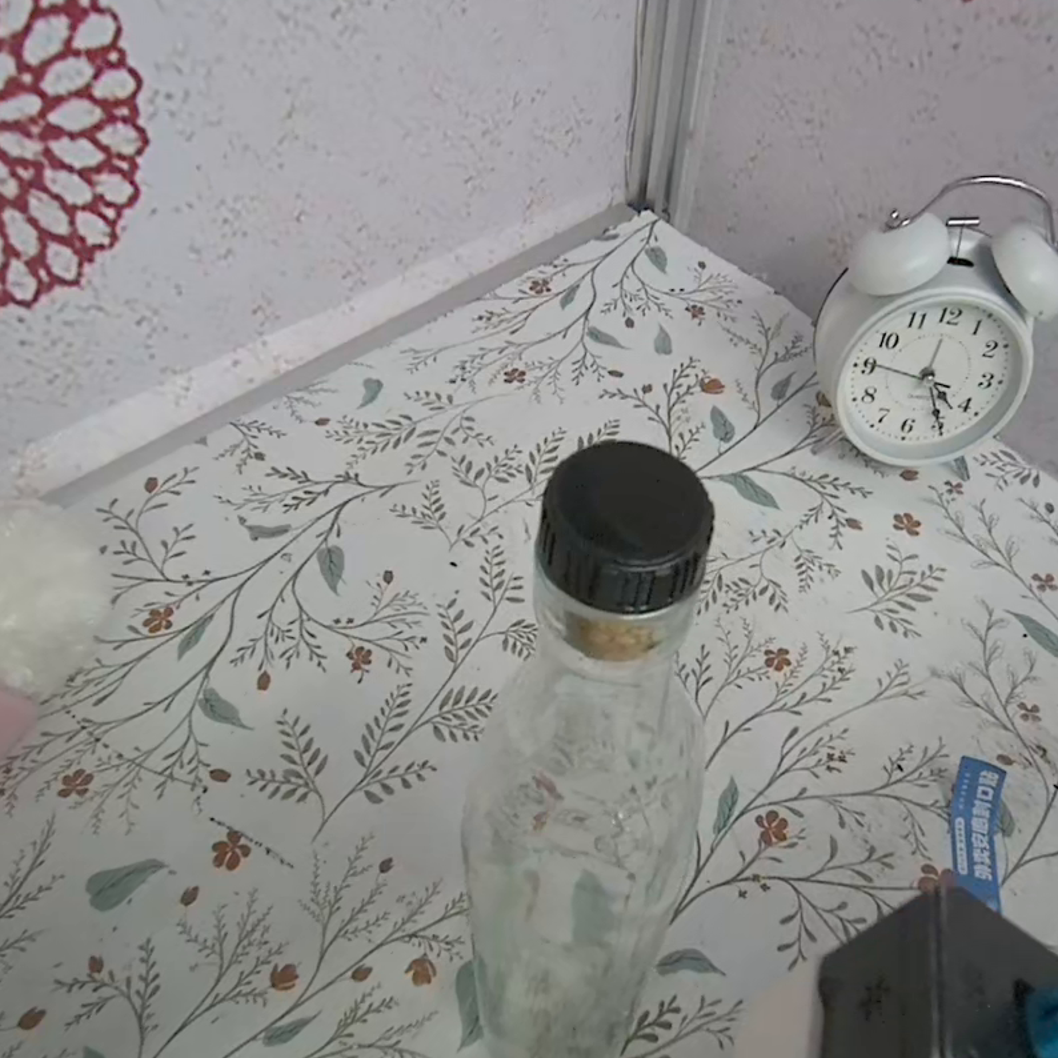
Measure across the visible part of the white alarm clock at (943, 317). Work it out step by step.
Real size ≈ 11.2 cm
Endpoints: (844, 272), (1033, 358)
Apparent size = √((1033 − 844)² + (358 − 272)²) = 208 px
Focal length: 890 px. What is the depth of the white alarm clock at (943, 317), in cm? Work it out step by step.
Distance = focal length × real size / apparent size = 890 × 11.2 / 208 = 47.9 cm
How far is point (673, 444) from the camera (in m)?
0.537
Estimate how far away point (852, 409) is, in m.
0.509
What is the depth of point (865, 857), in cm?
39.8
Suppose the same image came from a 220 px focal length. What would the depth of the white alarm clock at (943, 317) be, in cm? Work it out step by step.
Distance = focal length × real size / apparent size = 220 × 11.2 / 208 = 11.8 cm
